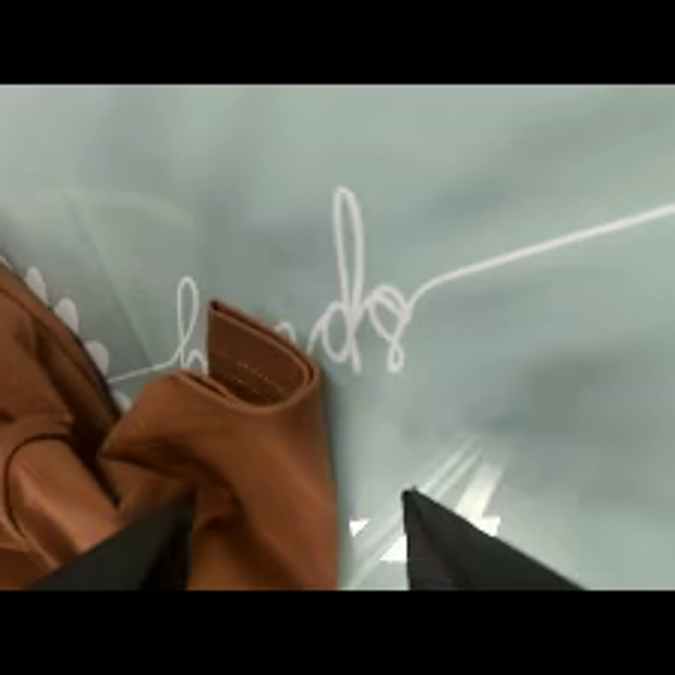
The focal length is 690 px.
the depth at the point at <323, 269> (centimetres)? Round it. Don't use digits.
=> Seventeen centimetres
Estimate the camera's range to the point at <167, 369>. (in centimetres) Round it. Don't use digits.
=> Twenty-three centimetres
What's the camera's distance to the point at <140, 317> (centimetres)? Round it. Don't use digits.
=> Twenty-three centimetres
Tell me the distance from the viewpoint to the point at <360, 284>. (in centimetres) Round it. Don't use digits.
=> Sixteen centimetres
